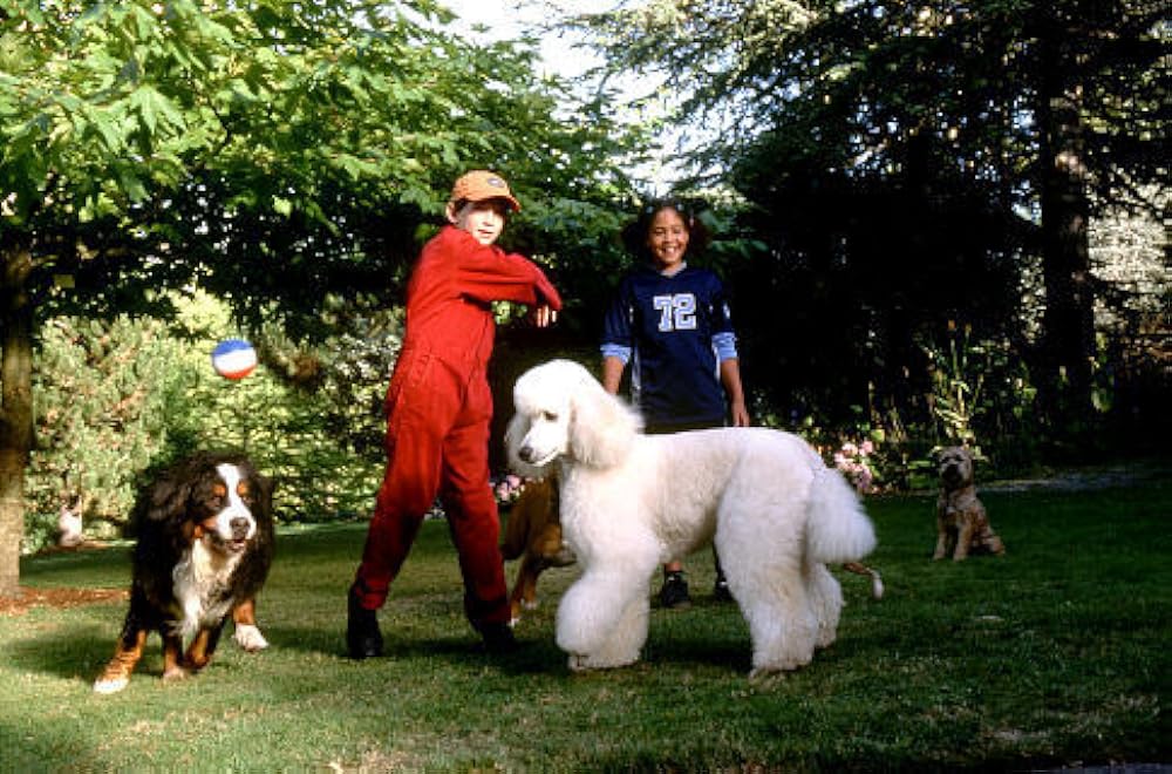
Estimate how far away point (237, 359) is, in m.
6.789
